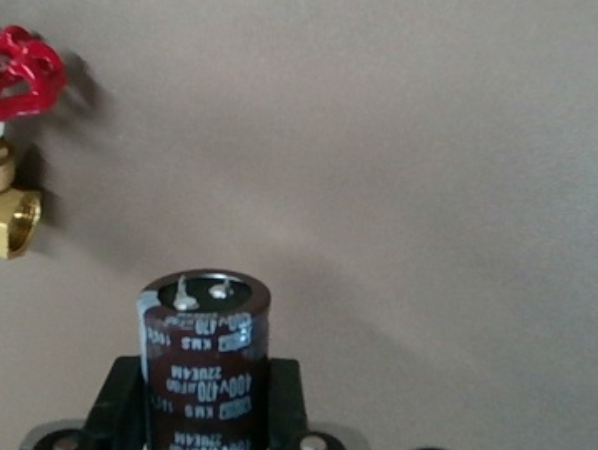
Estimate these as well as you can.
(1) Measure how far the surface at 403,214 and the surface at 585,215 are from each other.
Solution: ~5.6 centimeters.
(2) Depth reading at the surface at 487,269?
Solution: ~21.9 centimeters.
(3) Report the depth value at the surface at 520,145.
Solution: ~20.5 centimeters.
(4) I'm wondering how far the surface at 10,2 is from the surface at 487,269.
Solution: ~18.1 centimeters.
(5) What's the depth to the surface at 445,15?
Solution: ~19.5 centimeters.
(6) What is the true 3D distance from the surface at 555,52 to the surface at 445,15?
Solution: ~3.4 centimeters.
